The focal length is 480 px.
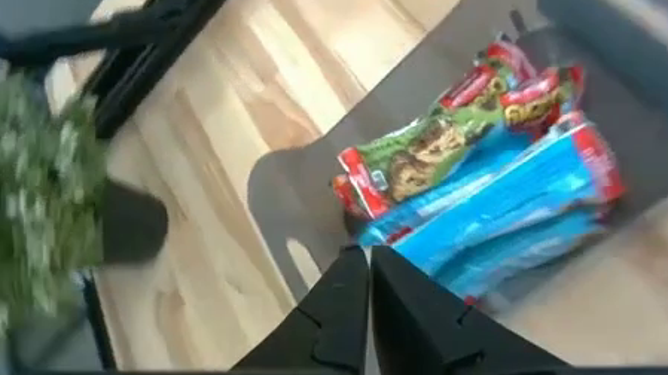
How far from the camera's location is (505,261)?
22.8cm

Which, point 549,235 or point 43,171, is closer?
point 549,235

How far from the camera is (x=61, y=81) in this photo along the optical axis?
1.905ft

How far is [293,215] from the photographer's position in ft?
0.900

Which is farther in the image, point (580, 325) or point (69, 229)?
point (69, 229)

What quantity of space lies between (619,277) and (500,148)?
0.273 ft

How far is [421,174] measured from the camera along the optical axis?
25.2cm

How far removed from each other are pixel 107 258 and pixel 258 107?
0.172 m

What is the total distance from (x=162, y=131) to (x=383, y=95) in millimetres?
266

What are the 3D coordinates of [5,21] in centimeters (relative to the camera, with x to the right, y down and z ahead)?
(-94.5, -47.7, 137.9)

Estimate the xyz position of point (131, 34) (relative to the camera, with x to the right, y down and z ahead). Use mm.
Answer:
(-180, -135, 429)

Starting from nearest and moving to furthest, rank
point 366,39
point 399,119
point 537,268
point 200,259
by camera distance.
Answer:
point 537,268 → point 399,119 → point 366,39 → point 200,259

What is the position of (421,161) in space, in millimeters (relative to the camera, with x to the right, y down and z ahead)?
(45, -14, 252)

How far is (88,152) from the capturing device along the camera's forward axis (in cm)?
29.9

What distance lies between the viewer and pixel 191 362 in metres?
0.371

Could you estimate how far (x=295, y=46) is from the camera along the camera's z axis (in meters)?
0.383

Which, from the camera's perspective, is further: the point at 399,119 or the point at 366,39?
the point at 366,39

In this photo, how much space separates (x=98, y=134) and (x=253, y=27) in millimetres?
204

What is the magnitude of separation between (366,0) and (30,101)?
0.785 feet

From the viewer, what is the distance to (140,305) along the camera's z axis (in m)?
0.418

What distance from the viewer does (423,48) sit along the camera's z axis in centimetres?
25.7

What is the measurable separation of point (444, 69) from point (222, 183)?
0.681ft

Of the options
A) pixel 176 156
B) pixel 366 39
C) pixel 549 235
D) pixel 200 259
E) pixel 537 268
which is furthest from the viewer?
pixel 176 156
